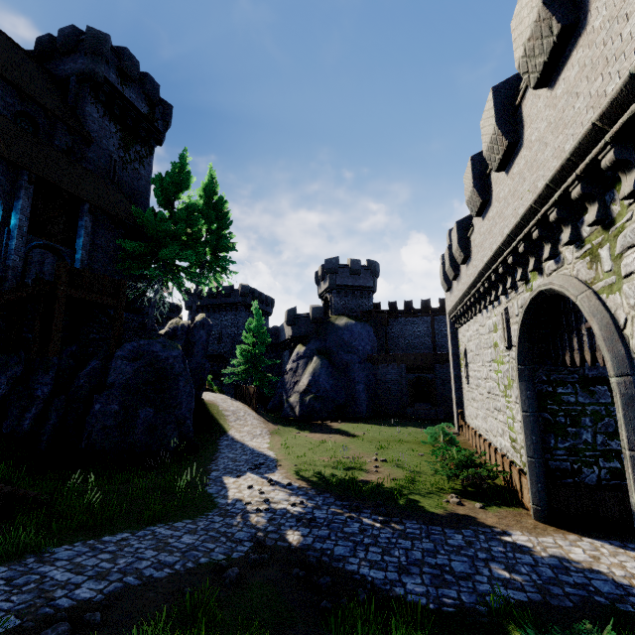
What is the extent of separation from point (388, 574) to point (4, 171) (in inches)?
841

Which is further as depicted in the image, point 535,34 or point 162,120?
point 162,120

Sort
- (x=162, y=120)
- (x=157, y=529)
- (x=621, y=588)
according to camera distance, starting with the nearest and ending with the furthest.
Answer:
(x=621, y=588) < (x=157, y=529) < (x=162, y=120)

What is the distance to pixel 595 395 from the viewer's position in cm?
965

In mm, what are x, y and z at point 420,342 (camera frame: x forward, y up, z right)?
(37406, -2981, 12099)

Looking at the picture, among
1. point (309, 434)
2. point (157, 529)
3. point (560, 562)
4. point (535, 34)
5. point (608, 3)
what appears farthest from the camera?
point (309, 434)

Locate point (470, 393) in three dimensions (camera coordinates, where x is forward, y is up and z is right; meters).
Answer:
(19.03, -4.55, 9.19)

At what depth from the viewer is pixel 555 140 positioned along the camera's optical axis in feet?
21.4

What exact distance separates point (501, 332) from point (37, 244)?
841 inches

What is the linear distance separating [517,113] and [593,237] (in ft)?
14.3

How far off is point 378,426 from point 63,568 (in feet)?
68.5

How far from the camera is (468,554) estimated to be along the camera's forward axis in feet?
25.6

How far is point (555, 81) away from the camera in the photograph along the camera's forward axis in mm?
6398

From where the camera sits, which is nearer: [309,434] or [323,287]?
[309,434]

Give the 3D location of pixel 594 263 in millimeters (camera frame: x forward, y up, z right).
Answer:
(6266, 1067, 5473)

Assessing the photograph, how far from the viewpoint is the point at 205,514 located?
33.0 feet

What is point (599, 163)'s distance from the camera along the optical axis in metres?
5.52

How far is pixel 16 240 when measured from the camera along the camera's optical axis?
565 inches

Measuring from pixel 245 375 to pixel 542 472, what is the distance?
2573 cm

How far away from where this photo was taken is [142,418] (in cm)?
1567

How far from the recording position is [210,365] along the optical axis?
4738cm

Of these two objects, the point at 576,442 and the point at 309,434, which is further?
the point at 309,434

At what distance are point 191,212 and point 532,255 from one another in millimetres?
19046
